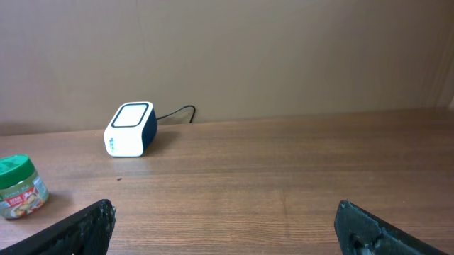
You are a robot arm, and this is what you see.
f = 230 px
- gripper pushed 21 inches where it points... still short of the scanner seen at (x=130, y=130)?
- No
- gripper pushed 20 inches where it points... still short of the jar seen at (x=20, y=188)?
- No
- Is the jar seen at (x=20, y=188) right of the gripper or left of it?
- Left
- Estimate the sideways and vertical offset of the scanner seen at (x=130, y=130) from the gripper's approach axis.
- Left: 8.0 inches, down: 5.5 inches
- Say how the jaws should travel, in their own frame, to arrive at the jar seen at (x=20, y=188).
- Left: 12.4 inches, down: 6.3 inches, forward: 8.1 inches
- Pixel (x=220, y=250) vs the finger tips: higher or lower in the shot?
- Lower
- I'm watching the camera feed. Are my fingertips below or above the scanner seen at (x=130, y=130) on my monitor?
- Below
